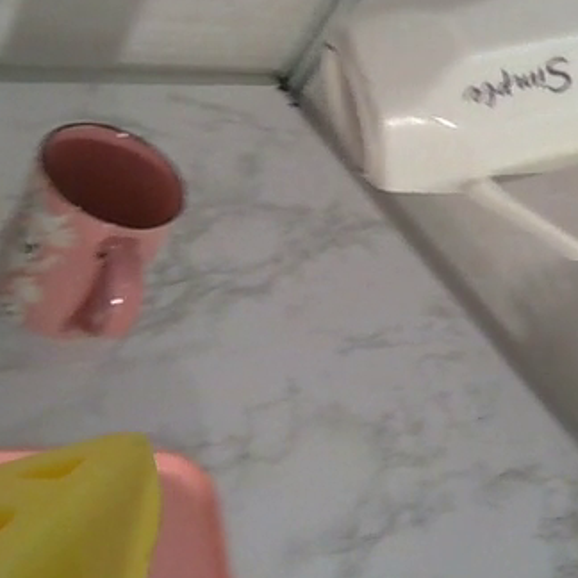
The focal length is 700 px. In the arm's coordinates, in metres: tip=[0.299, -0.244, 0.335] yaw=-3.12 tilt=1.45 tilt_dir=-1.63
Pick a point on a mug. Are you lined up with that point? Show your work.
Mug: at (520, 100)
Spot straight below the gripper: below the picture
Error right in the picture ≈ 0.039 m
Error up in the picture ≈ 0.146 m
Picture right, in the arm's axes = (cos(yaw), sin(yaw)) = (cos(-3.12), sin(-3.12)) = (-1.000, -0.022)
Picture up, in the arm's axes = (-sin(yaw), cos(yaw)) = (0.022, -1.000)
Move = error right * picture right + error up * picture up = 0.039 * (-1.000, -0.022) + 0.146 * (0.022, -1.000) = (-0.036, -0.147) m
Target = tip + move = (0.299, -0.244) + (-0.036, -0.147) = (0.263, -0.391) m
Distance to move = sqrt((-0.036)^2 + (-0.147)^2) = 0.151 m
Lined up (within 0.02 m)? 0.151 >= 0.02, so no
